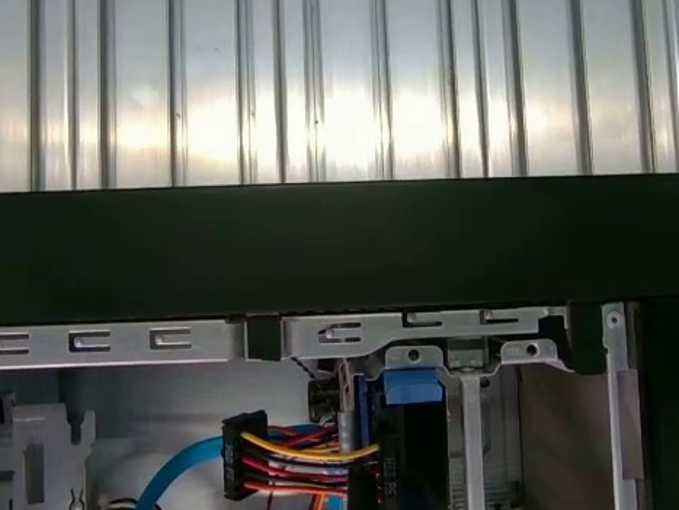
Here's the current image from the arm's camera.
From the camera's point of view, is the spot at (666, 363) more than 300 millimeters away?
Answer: No.
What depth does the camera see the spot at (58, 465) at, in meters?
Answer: 0.264 meters.
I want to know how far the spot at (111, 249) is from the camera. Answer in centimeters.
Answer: 15.7 centimeters.
